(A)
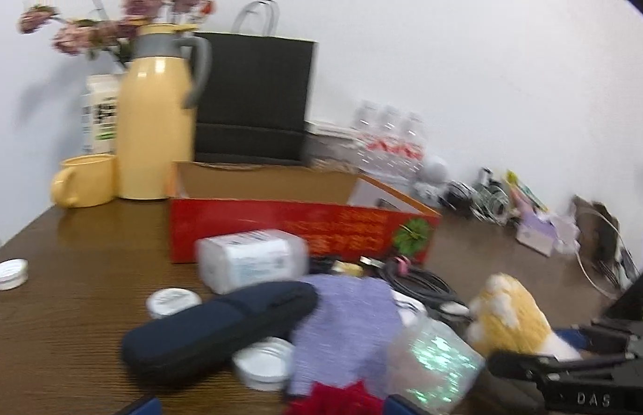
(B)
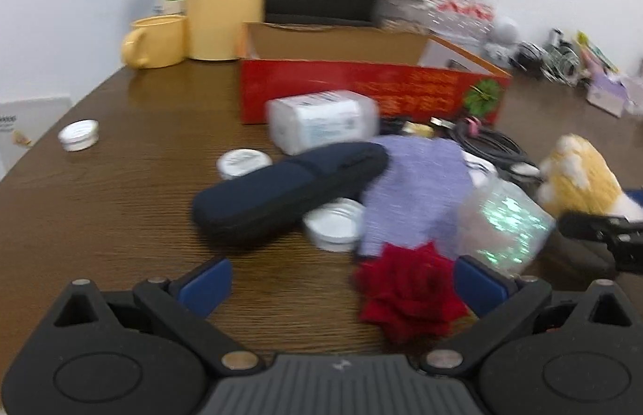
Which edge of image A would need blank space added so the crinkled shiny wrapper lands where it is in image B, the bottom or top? bottom
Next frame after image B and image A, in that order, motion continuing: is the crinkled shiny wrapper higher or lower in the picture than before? lower
